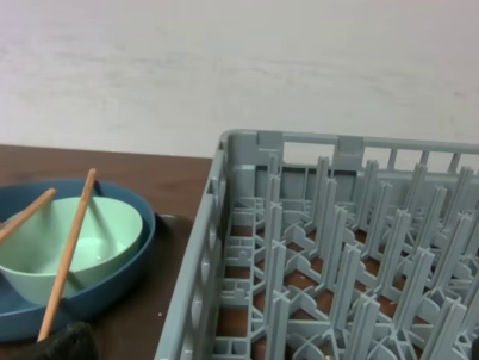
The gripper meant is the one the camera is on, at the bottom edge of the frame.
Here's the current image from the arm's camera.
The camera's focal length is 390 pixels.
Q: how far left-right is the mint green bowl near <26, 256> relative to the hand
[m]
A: 0.225 m to the left.
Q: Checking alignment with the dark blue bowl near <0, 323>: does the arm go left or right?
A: Left.
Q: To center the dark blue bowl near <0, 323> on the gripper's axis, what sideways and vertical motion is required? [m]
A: 0.184 m to the left, then 0.100 m down.
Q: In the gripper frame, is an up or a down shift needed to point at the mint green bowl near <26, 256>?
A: Down.
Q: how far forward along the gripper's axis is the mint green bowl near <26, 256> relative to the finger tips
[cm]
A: Roughly 22.0 cm.
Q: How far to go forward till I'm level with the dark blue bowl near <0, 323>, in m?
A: Roughly 0.126 m.
